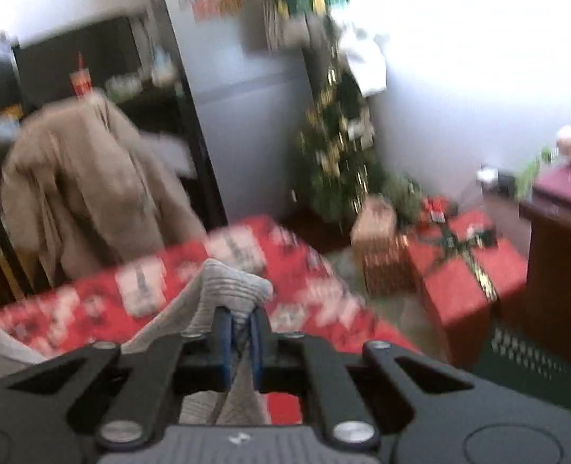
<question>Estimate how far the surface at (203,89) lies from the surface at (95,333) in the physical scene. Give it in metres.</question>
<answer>Straight line: 1.276 metres.</answer>
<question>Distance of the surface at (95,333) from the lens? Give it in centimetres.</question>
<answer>Roughly 38.6 centimetres from the viewpoint.</answer>
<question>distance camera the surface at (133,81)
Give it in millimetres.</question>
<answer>Depth: 1521 millimetres.</answer>
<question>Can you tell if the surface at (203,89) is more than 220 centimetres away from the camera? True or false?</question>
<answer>false</answer>
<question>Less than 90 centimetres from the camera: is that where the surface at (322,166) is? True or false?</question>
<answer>false</answer>
